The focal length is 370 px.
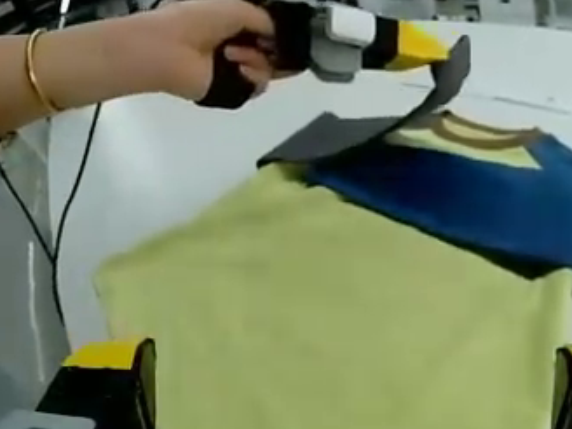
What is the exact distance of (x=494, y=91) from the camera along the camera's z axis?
45.1 centimetres

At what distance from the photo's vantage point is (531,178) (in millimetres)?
273

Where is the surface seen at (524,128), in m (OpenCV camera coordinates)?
(0.272, -0.096, 0.354)

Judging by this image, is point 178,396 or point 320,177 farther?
point 320,177

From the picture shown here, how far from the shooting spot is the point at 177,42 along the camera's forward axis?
0.644 feet

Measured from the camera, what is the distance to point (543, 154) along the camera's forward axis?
297 mm

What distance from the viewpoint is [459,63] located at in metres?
0.237

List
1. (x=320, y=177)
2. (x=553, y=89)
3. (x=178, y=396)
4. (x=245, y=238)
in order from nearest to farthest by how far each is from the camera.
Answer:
(x=178, y=396) < (x=245, y=238) < (x=320, y=177) < (x=553, y=89)

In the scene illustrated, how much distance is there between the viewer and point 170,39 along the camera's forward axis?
0.194m

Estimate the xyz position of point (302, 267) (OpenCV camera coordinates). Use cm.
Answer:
(1.2, 4.0, 27.8)

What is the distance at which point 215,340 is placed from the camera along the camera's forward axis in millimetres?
243

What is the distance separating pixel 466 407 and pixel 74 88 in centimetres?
27.7

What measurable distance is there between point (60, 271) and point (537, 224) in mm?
475

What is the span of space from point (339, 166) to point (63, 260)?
343 millimetres

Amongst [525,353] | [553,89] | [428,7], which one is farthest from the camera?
[428,7]

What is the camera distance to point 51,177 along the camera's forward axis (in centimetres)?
67.0

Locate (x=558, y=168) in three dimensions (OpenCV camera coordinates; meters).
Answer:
(0.249, -0.038, 0.272)

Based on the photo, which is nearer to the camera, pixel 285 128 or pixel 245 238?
pixel 245 238

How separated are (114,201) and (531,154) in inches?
20.13

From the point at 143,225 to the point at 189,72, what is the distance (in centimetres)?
23.7

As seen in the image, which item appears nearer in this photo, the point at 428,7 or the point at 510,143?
the point at 510,143

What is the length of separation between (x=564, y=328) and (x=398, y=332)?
0.100 meters

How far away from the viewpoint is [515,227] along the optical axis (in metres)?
0.233
